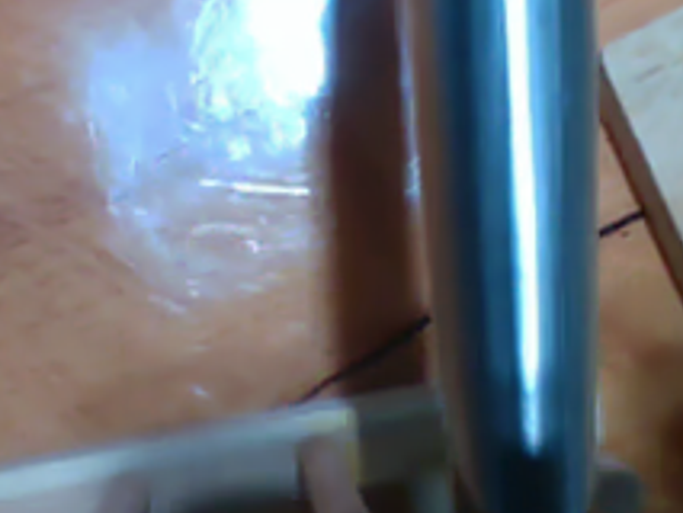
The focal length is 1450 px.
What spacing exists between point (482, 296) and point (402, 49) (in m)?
0.165

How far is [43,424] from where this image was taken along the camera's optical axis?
33.1 cm

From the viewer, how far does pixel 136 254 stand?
332 millimetres

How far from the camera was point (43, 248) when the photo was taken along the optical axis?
1.084 ft

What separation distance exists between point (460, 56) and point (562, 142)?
1.6cm

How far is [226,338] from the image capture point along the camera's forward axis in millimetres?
334

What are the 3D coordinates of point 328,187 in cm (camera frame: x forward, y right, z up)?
(33.5, -0.3, 1.6)

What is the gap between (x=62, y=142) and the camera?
1.083 feet

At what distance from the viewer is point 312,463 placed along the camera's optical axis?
0.318 metres

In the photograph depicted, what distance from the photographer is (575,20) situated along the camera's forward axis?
0.179 metres

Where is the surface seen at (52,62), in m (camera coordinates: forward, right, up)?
(0.330, -0.066, 0.044)

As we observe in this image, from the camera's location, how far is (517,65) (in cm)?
17.6

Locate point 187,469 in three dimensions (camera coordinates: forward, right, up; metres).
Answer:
(0.328, -0.035, -0.049)

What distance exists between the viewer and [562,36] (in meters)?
0.177
